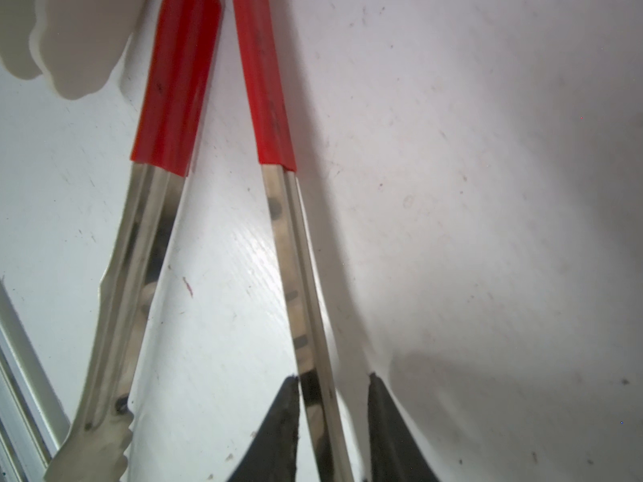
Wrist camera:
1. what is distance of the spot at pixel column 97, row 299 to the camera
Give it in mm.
151 mm
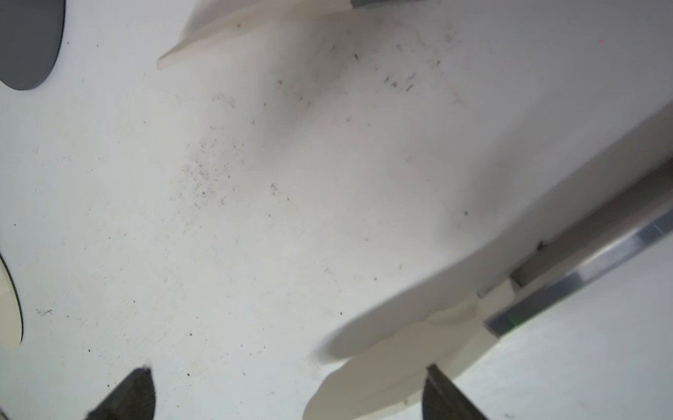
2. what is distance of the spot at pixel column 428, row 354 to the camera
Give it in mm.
133 mm
